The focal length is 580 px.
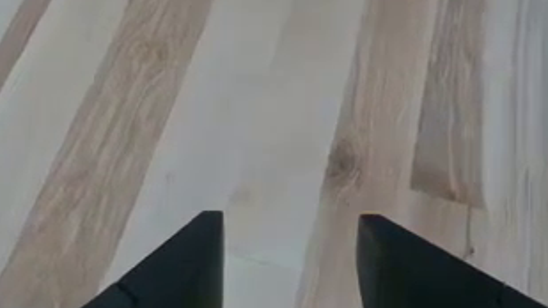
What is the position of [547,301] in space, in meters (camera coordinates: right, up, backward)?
(0.131, -0.071, -0.284)

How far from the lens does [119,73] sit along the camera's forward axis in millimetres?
309

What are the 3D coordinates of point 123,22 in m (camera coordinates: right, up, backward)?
(-0.086, 0.076, -0.324)

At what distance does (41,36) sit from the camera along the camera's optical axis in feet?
1.028

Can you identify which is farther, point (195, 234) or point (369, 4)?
point (369, 4)

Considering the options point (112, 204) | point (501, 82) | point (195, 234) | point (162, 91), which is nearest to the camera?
point (195, 234)

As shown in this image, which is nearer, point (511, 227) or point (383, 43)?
point (511, 227)

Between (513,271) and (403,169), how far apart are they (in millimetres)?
72

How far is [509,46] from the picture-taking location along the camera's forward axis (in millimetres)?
349

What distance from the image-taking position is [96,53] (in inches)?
12.33

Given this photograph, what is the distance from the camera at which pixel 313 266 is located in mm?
277

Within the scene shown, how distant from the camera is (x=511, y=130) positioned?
0.323 metres

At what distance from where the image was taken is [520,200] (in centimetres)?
30.6

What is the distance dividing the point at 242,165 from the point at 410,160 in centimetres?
8.9

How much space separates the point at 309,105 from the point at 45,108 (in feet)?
0.461

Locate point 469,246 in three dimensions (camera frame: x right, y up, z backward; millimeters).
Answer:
(96, -46, -291)

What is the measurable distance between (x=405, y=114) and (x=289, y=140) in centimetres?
6.7

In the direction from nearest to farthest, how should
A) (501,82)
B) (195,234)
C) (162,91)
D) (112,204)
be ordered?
1. (195,234)
2. (112,204)
3. (162,91)
4. (501,82)

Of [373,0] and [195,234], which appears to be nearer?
[195,234]

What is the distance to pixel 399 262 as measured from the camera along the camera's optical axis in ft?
0.281

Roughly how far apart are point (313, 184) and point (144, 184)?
0.085 meters

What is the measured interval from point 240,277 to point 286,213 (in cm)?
3.9

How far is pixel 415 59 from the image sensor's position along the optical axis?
337mm
